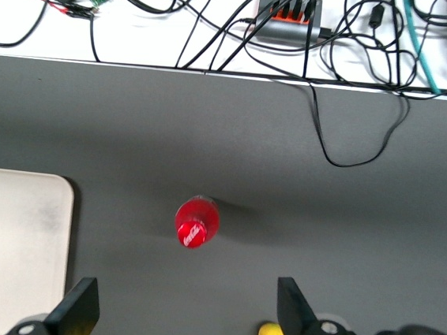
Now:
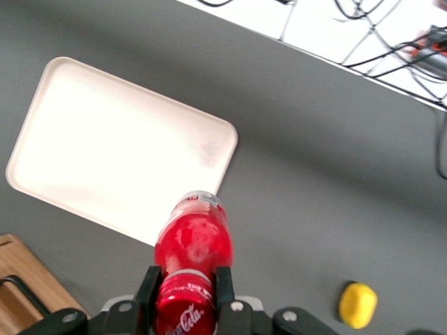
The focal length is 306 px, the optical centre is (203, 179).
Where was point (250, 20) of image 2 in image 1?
[57, 49]
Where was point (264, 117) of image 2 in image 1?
[101, 155]
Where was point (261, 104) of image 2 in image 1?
[93, 142]
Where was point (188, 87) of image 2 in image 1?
[6, 146]
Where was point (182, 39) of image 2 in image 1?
out of view
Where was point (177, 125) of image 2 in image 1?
[5, 194]
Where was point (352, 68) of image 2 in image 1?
[190, 68]
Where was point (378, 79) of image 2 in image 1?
[224, 71]
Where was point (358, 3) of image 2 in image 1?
out of view
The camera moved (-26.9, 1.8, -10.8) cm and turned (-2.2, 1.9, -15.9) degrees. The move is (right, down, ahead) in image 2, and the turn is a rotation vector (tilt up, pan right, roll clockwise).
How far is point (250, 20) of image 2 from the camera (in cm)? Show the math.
Same point in image 1: (57, 49)
Lens distortion: small
Corrected for the turn = (57, 49) rotated by (2.2, -1.9, 15.9) degrees = (86, -5)
Disparity in x = 86 − 250 = -164 px
Pixels from centre = 86 − 203 = -117 px
Depth = (focal length × move right − pixels from centre × move ahead) ÷ disparity = (306 × (-26.9) − (-117) × (-10.8)) ÷ (-164) = (-8231.4 − 1263.6) ÷ (-164) = -9495 ÷ (-164) = 57.9 cm
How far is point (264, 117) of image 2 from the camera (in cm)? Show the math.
Same point in image 1: (101, 155)
Lens distortion: small
Corrected for the turn = (101, 155) rotated by (2.2, -1.9, 15.9) degrees = (101, 114)
Disparity in x = 101 − 264 = -163 px
Pixels from centre = 101 − 203 = -102 px
Depth = (focal length × move right − pixels from centre × move ahead) ÷ disparity = (306 × (-26.9) − (-102) × (-10.8)) ÷ (-163) = (-8231.4 − 1101.6) ÷ (-163) = -9333 ÷ (-163) = 57.3 cm
